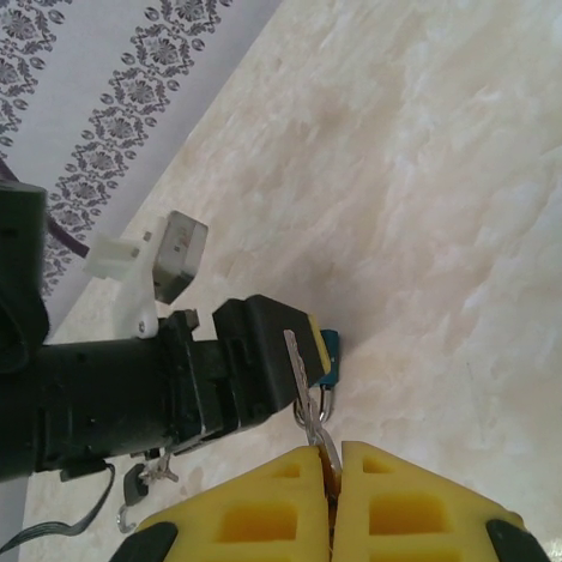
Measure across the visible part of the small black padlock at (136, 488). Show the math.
True span ≈ 3.5 cm
Opposite edges: (136, 465), (136, 503)
Span in the image = 503 - 465 = 38 px
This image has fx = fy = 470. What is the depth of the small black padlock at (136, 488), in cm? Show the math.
Depth = focal length * true span / span in the image = 470 * 3.5 / 38 = 43.3 cm
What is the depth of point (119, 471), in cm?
51.1
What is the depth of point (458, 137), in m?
0.276
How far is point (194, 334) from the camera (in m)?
0.457
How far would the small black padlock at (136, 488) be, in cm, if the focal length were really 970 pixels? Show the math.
Depth = focal length * true span / span in the image = 970 * 3.5 / 38 = 89.3 cm
